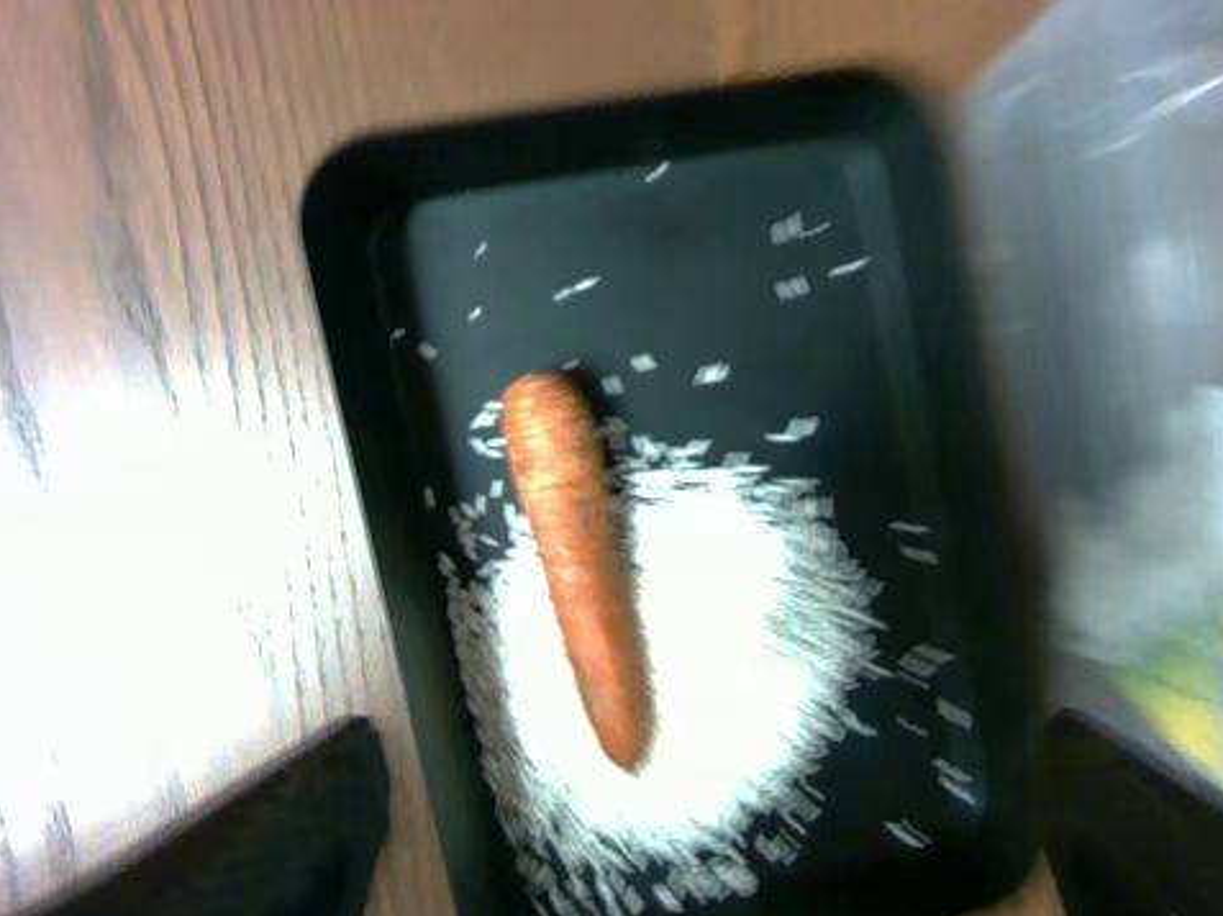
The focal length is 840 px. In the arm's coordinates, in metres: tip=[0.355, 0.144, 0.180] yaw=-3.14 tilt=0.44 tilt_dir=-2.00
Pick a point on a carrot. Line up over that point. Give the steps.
Carrot: pixel (555, 452)
Spot straight below the gripper: (593, 543)
Gap right in the image: about -0.012 m
Gap up in the image: about 0.028 m
Image right, in the arm's axes = (cos(yaw), sin(yaw)) = (cos(-3.14), sin(-3.14)) = (-1.000, -0.002)
Image up, in the arm's axes = (-sin(yaw), cos(yaw)) = (0.002, -1.000)
Move = gap right * image right + gap up * image up = -0.012 * (-1.000, -0.002) + 0.028 * (0.002, -1.000) = (0.012, -0.028) m
New position = tip + move = (0.355, 0.144) + (0.012, -0.028) = (0.367, 0.116) m
Length of the move = sqrt(0.012^2 + (-0.028)^2) = 0.030 m
Lined up already (within 0.02 m)? 0.030 >= 0.02, so no
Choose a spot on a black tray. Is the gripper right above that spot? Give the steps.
Black tray: pixel (555, 188)
Spot straight below the gripper: (593, 543)
Gap right in the image: about -0.012 m
Gap up in the image: about 0.112 m
Image right, in the arm's axes = (cos(yaw), sin(yaw)) = (cos(-3.14), sin(-3.14)) = (-1.000, -0.002)
Image up, in the arm's axes = (-sin(yaw), cos(yaw)) = (0.002, -1.000)
Move = gap right * image right + gap up * image up = -0.012 * (-1.000, -0.002) + 0.112 * (0.002, -1.000) = (0.012, -0.112) m
New position = tip + move = (0.355, 0.144) + (0.012, -0.112) = (0.367, 0.032) m
Length of the move = sqrt(0.012^2 + (-0.112)^2) = 0.113 m
Lined up (within 0.02 m)? 0.113 >= 0.02, so no
